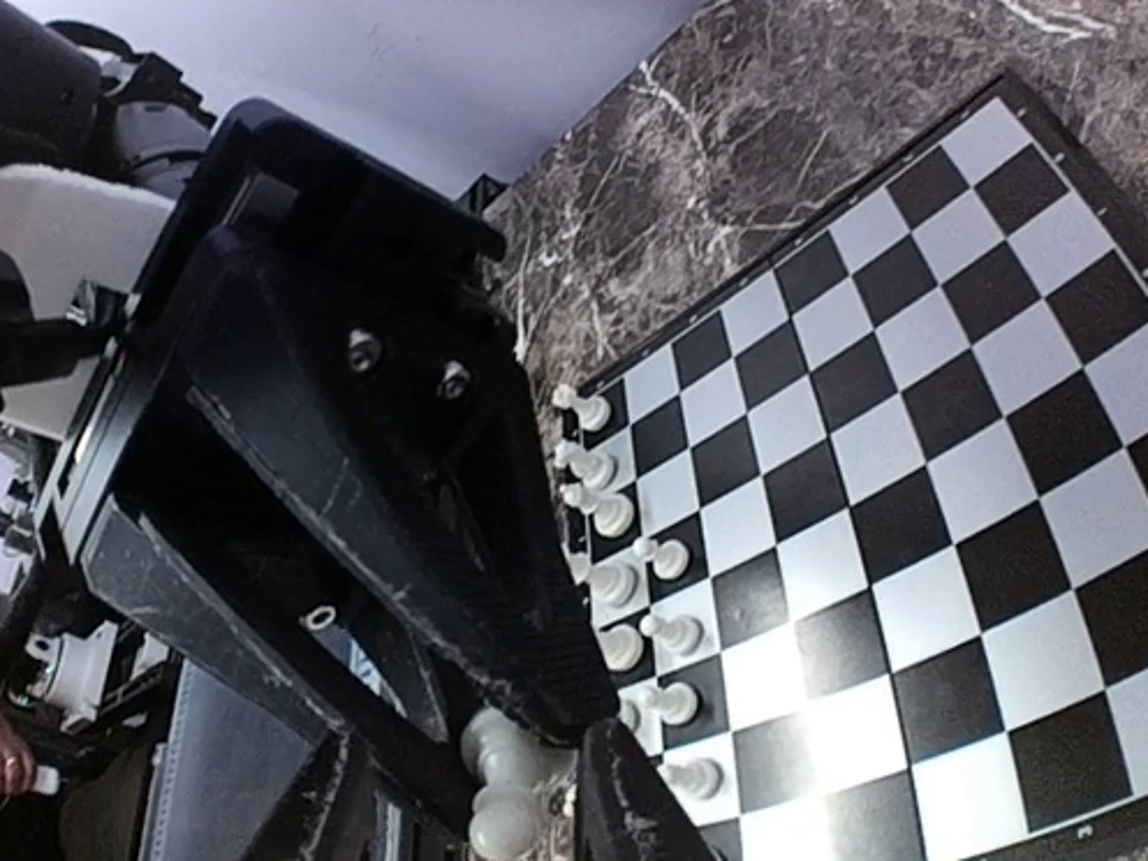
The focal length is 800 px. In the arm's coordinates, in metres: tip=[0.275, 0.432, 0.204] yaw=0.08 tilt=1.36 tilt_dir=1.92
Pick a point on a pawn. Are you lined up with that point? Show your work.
Pawn: at (609, 510)
Going straight down, the gripper lands at: (494, 763)
Gap right in the picture ≈ -0.107 m, after correcting for the viewing angle (in raw pixels, the point is right of the landing spot)
Gap up in the picture ≈ 0.165 m
Picture right, in the arm's axes = (cos(yaw), sin(yaw)) = (cos(0.08), sin(0.08)) = (0.997, 0.080)
Picture up, in the arm's axes = (-sin(yaw), cos(yaw)) = (-0.080, 0.997)
Move = gap right × picture right + gap up × picture up = -0.107 × (0.997, 0.080) + 0.165 × (-0.080, 0.997) = (-0.120, 0.156) m
Target = tip + move = (0.275, 0.432) + (-0.120, 0.156) = (0.155, 0.588) m
Length of the move = √((-0.120)² + 0.156²) = 0.197 m
Lined up (within 0.02 m)? 0.197 ≥ 0.02, so no
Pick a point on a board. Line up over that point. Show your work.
Board: at (933, 447)
Going straight down, the gripper lands at: (494, 763)
Gap right in the picture ≈ 0.032 m
Gap up in the picture ≈ 0.116 m
Picture right, in the arm's axes = (cos(yaw), sin(yaw)) = (cos(0.08), sin(0.08)) = (0.997, 0.080)
Picture up, in the arm's axes = (-sin(yaw), cos(yaw)) = (-0.080, 0.997)
Move = gap right × picture right + gap up × picture up = 0.032 × (0.997, 0.080) + 0.116 × (-0.080, 0.997) = (0.023, 0.118) m
Target = tip + move = (0.275, 0.432) + (0.023, 0.118) = (0.298, 0.550) m
Length of the move = √(0.023² + 0.118²) = 0.120 m
Lined up already (within 0.02 m)? 0.120 ≥ 0.02, so no
